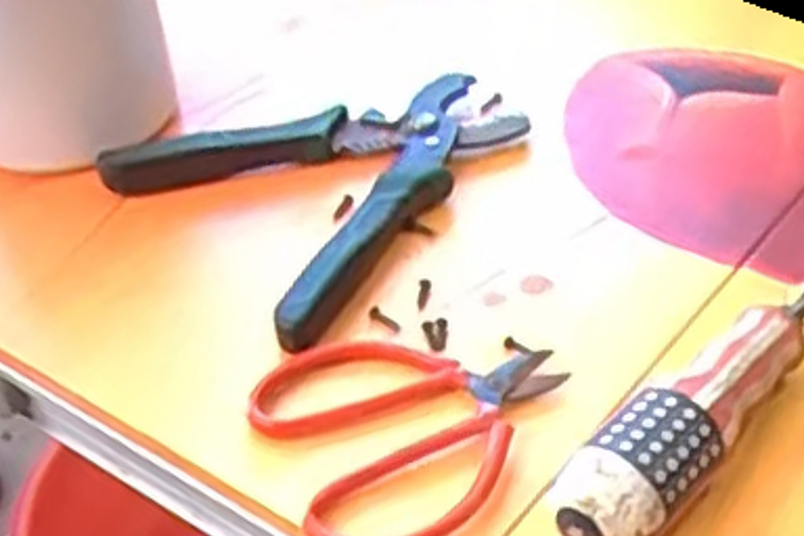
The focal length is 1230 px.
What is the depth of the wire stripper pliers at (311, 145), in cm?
49.9
